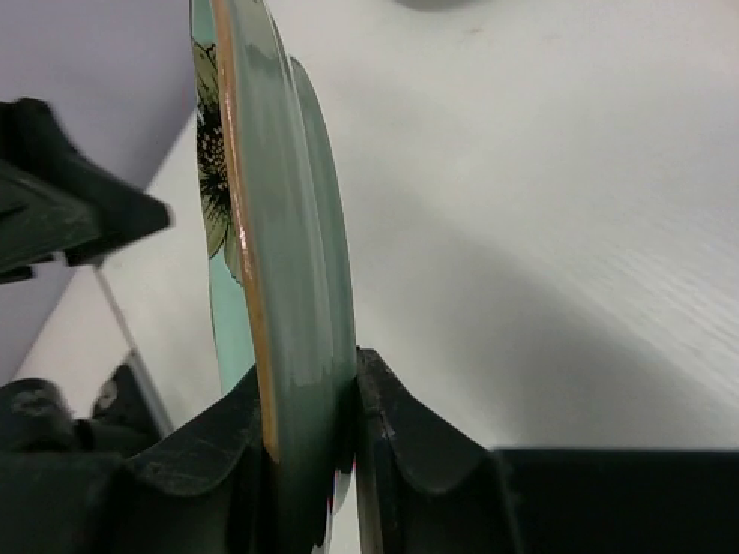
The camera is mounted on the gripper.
Q: Tell me how far into the scene the point at (473, 356) sits, measured from the camera.
1: 18.7 centimetres 2: 36.1 centimetres
A: 2
Q: quick q: the point at (542, 398) under 70 centimetres from the cam?
1: No 2: Yes
A: 2
Q: Estimate the distance between the camera and the point at (24, 20).
1: 169.4 centimetres 2: 52.8 centimetres 3: 94.5 centimetres 4: 29.5 centimetres
A: 2
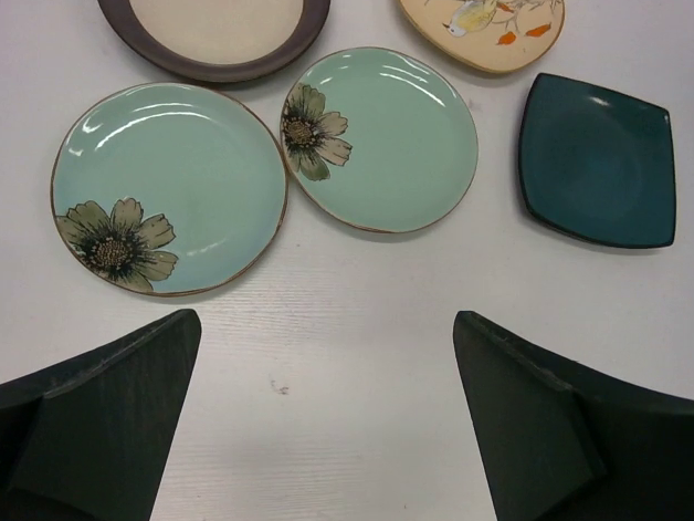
Q: Tell me how far into the scene the point at (150, 272) sits, measured from the camera.
1: 17.4 centimetres 2: 35.9 centimetres
A: 2
Q: quick q: the point at (630, 149) under 30 centimetres from the cam?
1: No 2: Yes
A: 1
Q: Estimate the distance between the camera and the point at (287, 217).
1: 40.2 centimetres 2: 78.7 centimetres 3: 10.5 centimetres 4: 20.6 centimetres
A: 1
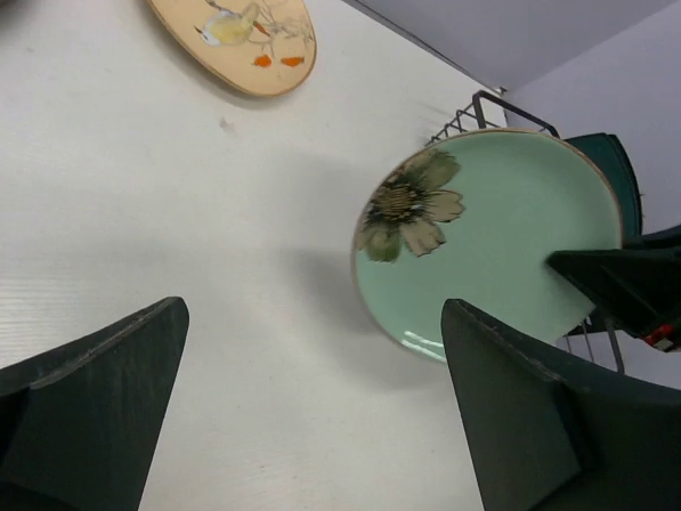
Q: Tell me how far into the scene the point at (341, 501) sits, measured from the camera.
1: 40.7 centimetres 2: 20.2 centimetres
A: 1
Q: quick q: the point at (180, 207) under 30 centimetres from the cam?
1: No 2: Yes
A: 1
Q: Estimate the distance between the camera and the point at (62, 96).
1: 33.7 centimetres 2: 73.9 centimetres 3: 162.2 centimetres
A: 1
